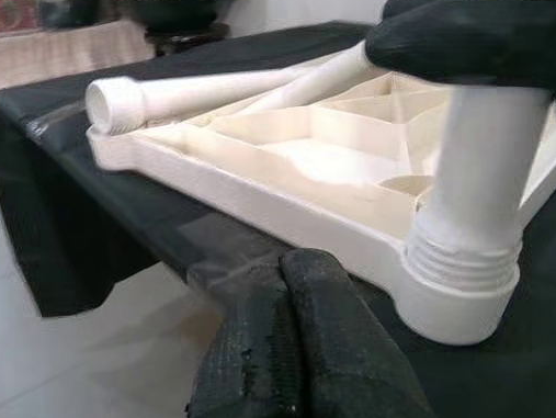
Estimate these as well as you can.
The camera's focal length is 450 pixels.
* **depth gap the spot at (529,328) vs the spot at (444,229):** 42 mm
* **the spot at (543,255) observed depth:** 310 mm
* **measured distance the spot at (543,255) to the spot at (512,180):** 156 mm
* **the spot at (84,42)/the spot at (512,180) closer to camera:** the spot at (512,180)
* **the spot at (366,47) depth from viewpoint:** 176 mm
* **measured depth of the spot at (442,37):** 153 mm
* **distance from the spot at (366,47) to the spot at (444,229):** 88 mm
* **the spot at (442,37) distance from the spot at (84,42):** 1262 mm
